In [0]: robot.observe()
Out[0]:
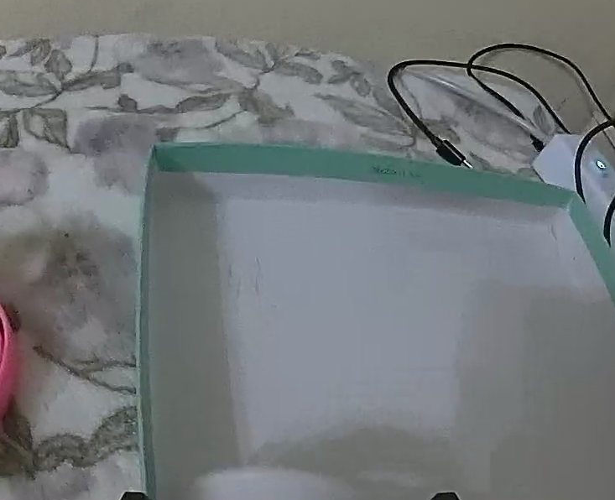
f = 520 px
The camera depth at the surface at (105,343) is 7in.
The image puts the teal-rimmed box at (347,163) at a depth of 9in.
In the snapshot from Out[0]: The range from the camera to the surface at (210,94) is 12in.
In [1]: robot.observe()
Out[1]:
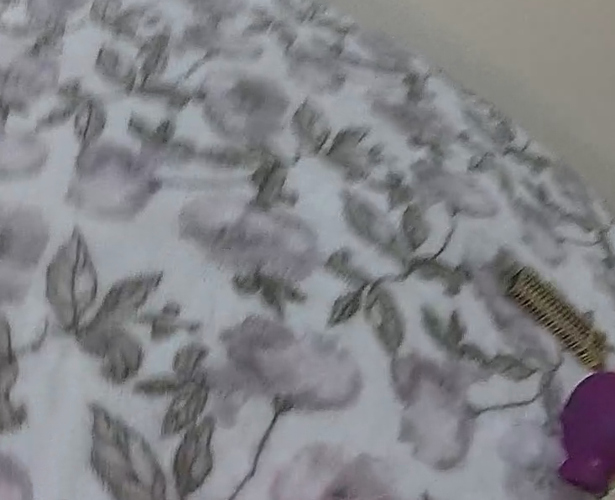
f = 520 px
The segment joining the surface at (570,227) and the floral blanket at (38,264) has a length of 15in.
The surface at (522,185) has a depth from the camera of 16in.
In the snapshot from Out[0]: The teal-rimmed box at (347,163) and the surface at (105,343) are 5in apart.
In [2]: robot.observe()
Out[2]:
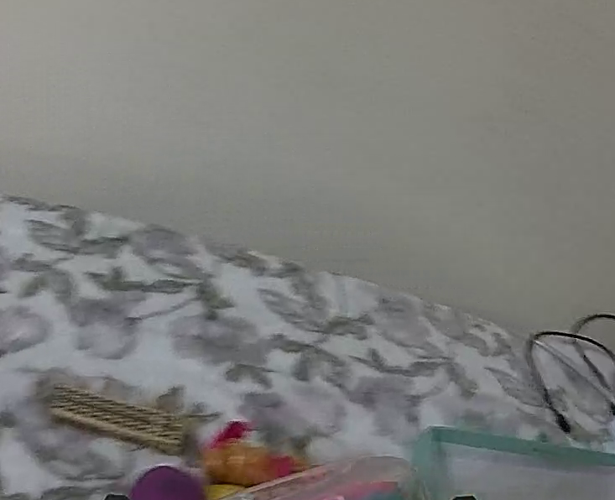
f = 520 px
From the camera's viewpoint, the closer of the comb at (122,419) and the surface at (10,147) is the comb at (122,419).
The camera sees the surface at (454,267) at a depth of 20in.
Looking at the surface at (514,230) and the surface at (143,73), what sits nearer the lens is the surface at (143,73).
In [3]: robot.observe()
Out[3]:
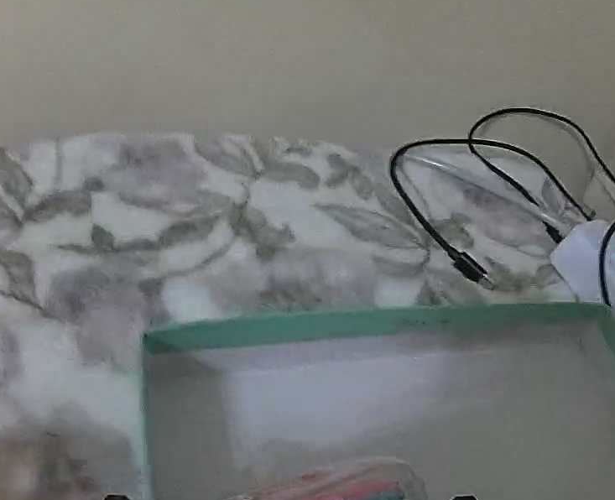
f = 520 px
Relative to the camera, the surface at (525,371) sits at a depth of 9in.
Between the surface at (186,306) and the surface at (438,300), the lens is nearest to the surface at (186,306).
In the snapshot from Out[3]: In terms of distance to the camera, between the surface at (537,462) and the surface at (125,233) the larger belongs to the surface at (125,233).
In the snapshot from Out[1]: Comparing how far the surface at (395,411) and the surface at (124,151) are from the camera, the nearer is the surface at (395,411).
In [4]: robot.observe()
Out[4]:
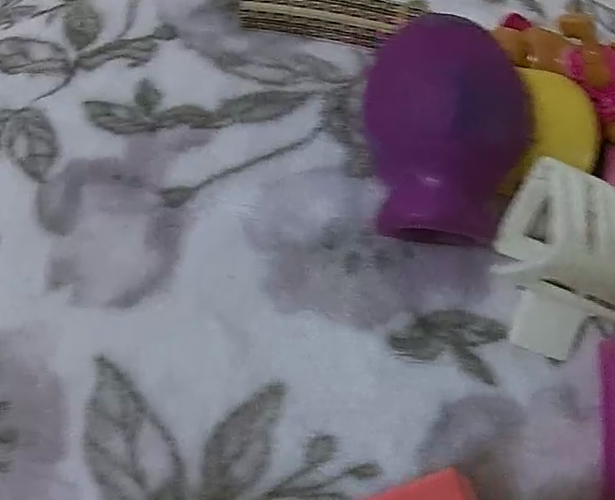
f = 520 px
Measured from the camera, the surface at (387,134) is 5in away.
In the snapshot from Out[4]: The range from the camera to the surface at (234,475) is 5in.
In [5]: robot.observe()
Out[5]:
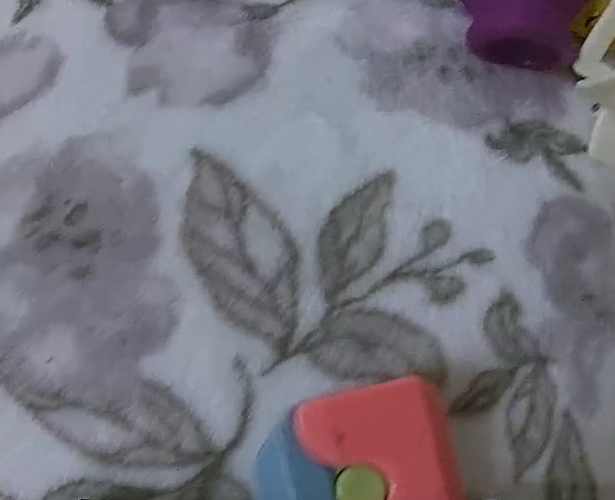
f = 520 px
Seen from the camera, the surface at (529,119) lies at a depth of 6in.
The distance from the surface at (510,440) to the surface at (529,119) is 4in.
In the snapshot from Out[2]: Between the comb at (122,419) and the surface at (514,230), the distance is 15in.
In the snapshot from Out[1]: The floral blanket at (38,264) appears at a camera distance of 9in.
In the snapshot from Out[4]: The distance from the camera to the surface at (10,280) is 6in.
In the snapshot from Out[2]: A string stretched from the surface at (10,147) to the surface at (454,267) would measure 18in.
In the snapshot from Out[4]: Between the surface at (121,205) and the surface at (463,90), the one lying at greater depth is the surface at (121,205).
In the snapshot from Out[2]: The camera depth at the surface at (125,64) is 16in.
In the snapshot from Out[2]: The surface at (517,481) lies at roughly 13in from the camera.
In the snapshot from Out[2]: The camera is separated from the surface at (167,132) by 17in.
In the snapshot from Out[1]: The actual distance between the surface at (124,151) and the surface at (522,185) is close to 12in.
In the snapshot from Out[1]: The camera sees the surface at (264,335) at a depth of 10in.
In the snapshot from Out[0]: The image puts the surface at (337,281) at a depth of 9in.
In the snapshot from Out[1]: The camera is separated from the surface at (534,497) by 9in.
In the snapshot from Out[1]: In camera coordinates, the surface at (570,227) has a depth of 15in.
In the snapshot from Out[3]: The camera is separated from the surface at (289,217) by 11in.
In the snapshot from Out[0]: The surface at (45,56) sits 12in from the camera.
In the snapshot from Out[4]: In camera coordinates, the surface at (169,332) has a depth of 5in.
